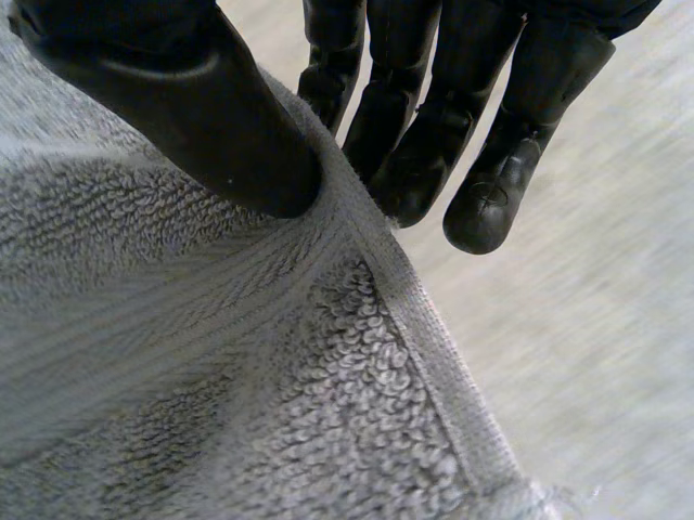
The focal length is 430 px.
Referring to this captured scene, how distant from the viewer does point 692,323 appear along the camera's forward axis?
0.455 metres

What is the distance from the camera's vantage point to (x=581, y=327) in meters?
0.495

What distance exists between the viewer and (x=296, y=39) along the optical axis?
2.112 feet

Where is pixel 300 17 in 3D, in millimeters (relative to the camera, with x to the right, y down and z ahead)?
(-64, -360, 640)

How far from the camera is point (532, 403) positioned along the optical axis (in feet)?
1.690

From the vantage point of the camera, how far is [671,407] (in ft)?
1.515

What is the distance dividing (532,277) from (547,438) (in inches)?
7.62

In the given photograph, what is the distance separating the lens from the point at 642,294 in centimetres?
47.2

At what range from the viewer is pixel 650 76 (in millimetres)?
471

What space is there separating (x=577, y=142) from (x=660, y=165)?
88mm

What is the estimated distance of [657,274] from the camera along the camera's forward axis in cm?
46.7

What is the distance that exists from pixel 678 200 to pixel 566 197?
0.109 m

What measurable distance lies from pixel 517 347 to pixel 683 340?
16.9 centimetres

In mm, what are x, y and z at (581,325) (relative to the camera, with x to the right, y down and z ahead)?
(278, 81, 495)

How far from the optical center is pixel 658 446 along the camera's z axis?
46.6 centimetres

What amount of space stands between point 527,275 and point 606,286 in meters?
0.085

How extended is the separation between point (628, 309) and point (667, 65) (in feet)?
0.893

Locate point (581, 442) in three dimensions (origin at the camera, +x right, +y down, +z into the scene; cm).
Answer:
(27.9, 21.8, 49.5)
